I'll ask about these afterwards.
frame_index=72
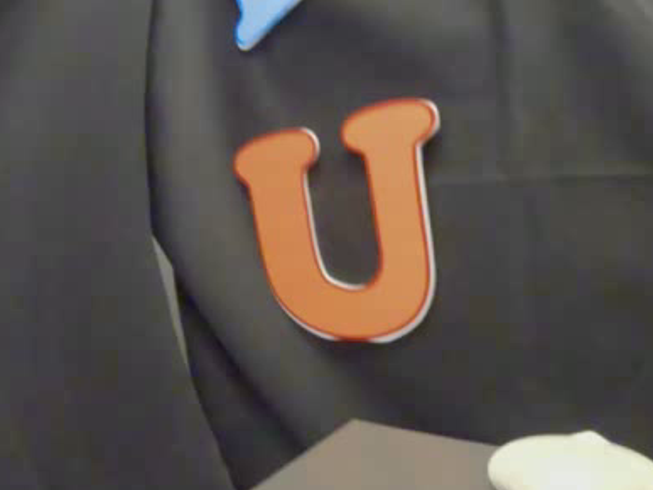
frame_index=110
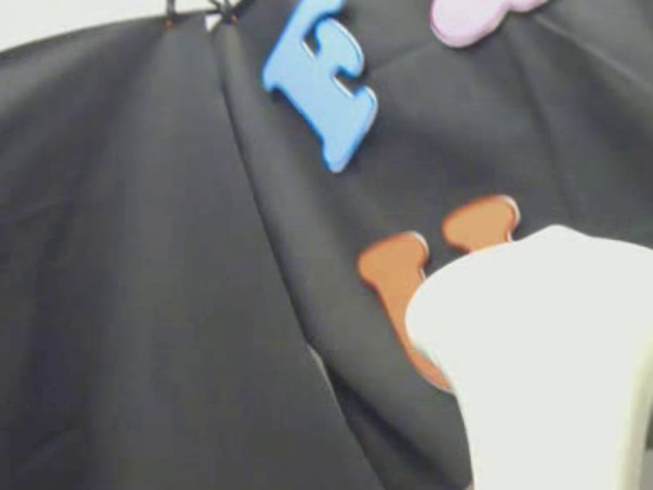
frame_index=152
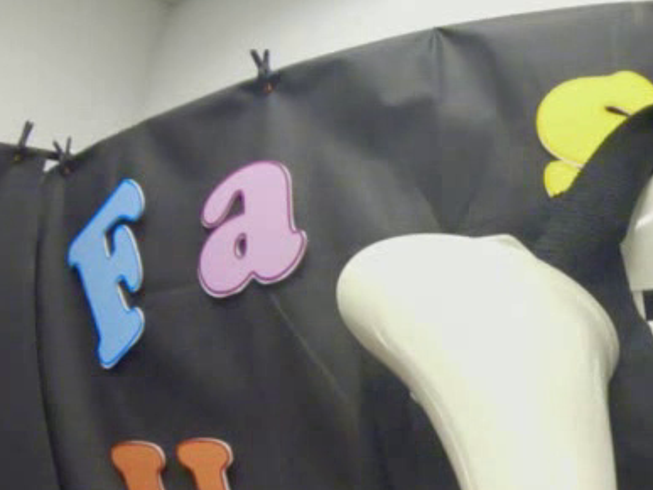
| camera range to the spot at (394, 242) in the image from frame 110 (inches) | 34.6 |
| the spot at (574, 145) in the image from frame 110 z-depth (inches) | 24.3 |
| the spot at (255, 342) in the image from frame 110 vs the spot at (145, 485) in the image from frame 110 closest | spot at (145, 485) in the image from frame 110 |
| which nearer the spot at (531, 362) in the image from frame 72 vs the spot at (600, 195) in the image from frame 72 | spot at (600, 195) in the image from frame 72 |
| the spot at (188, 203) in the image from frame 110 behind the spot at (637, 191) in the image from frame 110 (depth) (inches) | 16.5 |
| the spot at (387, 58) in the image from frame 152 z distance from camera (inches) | 34.5 |
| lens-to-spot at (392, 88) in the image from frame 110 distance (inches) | 32.0 |
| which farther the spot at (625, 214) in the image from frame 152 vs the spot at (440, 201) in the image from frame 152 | spot at (440, 201) in the image from frame 152 |
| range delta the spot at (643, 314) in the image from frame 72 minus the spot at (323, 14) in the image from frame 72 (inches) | -8.2 |
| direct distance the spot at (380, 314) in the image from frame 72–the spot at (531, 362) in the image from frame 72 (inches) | 8.0 |
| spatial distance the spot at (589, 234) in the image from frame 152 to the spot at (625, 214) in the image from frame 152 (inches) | 1.0 |
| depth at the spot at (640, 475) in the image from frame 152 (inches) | 6.3 |
